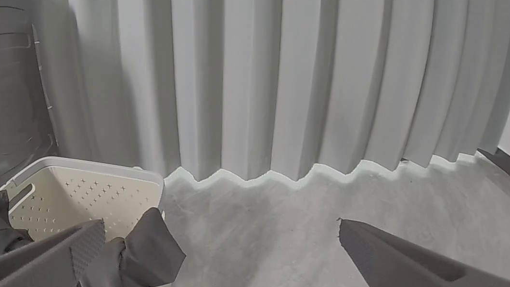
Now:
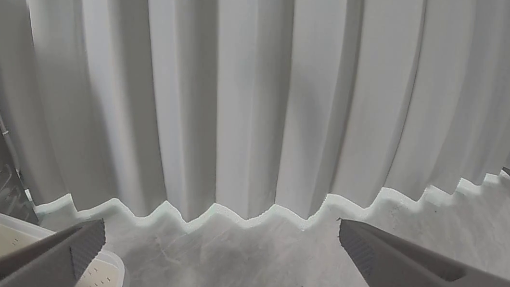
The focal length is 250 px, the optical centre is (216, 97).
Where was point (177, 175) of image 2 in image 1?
[191, 142]
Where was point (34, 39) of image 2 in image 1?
[80, 31]
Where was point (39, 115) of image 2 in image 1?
[76, 95]
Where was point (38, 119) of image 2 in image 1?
[75, 98]
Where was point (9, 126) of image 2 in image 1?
[52, 103]
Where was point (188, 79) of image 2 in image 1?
[202, 64]
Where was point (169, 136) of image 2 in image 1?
[186, 110]
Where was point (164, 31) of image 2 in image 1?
[185, 27]
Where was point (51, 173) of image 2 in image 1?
[83, 143]
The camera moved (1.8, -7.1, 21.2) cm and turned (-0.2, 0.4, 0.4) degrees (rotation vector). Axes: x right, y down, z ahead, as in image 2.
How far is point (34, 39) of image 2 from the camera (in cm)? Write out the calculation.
Same point in image 1: (80, 31)
Lens distortion: too large to triangulate
Estimated depth ≈ 61.2 cm
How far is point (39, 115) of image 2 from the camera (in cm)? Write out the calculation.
Same point in image 1: (76, 95)
Lens distortion: too large to triangulate
Estimated depth ≈ 76.6 cm
